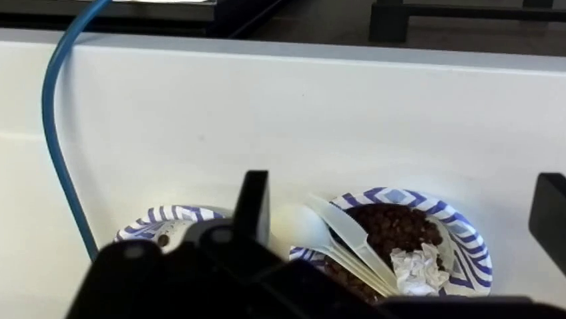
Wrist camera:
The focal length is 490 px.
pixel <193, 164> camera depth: 39.7 cm
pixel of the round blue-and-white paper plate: <470, 251>
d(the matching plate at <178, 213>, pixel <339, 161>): 12.8 cm
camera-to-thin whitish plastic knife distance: 35.6 cm
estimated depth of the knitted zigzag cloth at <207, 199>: No knitted zigzag cloth visible
